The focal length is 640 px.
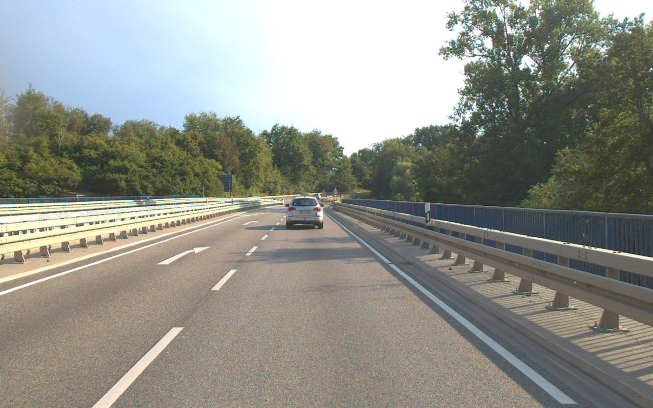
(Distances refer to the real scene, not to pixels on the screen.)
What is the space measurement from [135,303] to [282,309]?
2.09 m

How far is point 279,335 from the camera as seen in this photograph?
7021 mm

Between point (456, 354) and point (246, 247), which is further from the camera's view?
point (246, 247)

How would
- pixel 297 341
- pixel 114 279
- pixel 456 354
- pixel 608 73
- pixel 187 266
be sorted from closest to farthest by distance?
pixel 456 354 → pixel 297 341 → pixel 114 279 → pixel 187 266 → pixel 608 73

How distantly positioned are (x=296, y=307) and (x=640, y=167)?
2759cm

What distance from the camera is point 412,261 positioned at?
1473cm

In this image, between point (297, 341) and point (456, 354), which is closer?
point (456, 354)

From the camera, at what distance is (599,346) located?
6179mm

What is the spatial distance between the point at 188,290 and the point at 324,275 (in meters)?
2.96

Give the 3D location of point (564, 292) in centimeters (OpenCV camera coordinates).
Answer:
(307, 109, 827)

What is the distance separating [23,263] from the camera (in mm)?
12976

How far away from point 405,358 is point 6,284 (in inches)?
292

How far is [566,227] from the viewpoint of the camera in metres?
11.1

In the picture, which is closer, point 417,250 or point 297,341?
point 297,341

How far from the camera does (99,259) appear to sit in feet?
47.4

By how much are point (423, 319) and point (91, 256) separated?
9.73 metres

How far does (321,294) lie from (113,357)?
14.4ft

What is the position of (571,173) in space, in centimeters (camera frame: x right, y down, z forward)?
(1426, -166, 3725)

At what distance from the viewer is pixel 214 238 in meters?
21.1

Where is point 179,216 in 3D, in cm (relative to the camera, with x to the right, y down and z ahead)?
(-714, 57, 3086)

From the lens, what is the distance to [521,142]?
79323mm

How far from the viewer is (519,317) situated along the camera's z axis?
7673mm

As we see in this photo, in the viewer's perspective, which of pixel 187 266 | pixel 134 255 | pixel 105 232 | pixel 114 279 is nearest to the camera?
pixel 114 279
